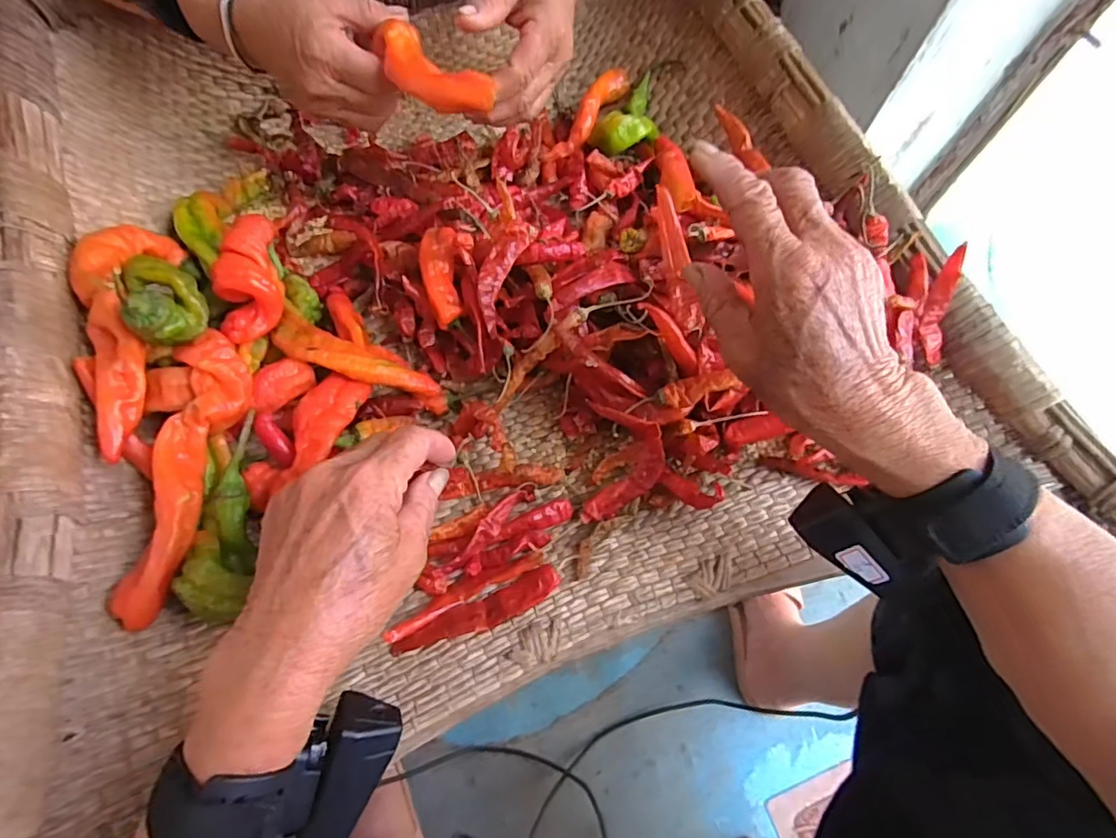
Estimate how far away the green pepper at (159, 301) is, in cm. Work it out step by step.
Endpoints: (120, 309), (209, 309)
Actual span ≈ 5.4 cm
Apparent span = 209 - 120 = 89 px
Focal length ≈ 550 px
Depth = focal length · actual span / apparent span = 550 · 5.4 / 89 = 33.4 cm
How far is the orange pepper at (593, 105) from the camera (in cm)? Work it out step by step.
Endpoints: (625, 70), (569, 139)
Actual span ≈ 8.5 cm
Apparent span = √((625 - 569)² + (139 - 70)²) = 89 px
Depth = focal length · actual span / apparent span = 550 · 8.5 / 89 = 52.5 cm
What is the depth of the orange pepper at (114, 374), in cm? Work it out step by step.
Endpoints: (107, 285), (120, 458)
Actual span ≈ 10.0 cm
Apparent span = √((120 - 107)² + (458 - 285)²) = 173 px
Depth = focal length · actual span / apparent span = 550 · 10.0 / 173 = 31.8 cm
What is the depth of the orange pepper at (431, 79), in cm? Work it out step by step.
Endpoints: (373, 34), (490, 111)
Actual span ≈ 8.8 cm
Apparent span = √((490 - 373)² + (111 - 34)²) = 140 px
Depth = focal length · actual span / apparent span = 550 · 8.8 / 140 = 34.6 cm
